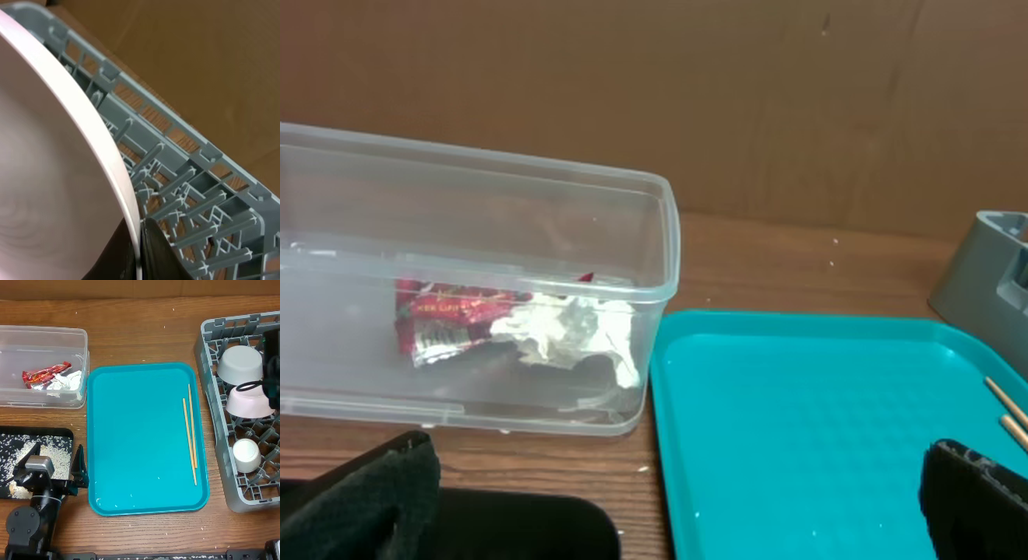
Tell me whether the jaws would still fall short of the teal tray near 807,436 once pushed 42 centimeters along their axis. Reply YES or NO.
NO
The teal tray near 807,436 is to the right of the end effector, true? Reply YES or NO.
YES
